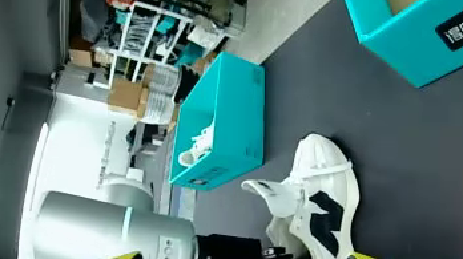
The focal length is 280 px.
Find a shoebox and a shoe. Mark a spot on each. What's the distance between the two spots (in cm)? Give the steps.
Shoebox: at (225, 100), depth ≈ 67.6 cm
Shoe: at (314, 201), depth ≈ 39.8 cm
Offset in the image plane ≈ 25.3 cm
Depth offset = 67.6 - 39.8 = 27.8 cm
Straight-line distance = √(offset in the image plane² + depth offset²) = √(25.3² + 27.8²) = 37.6 cm
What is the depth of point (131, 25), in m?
3.230
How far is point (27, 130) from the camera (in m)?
3.921
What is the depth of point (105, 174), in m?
3.934
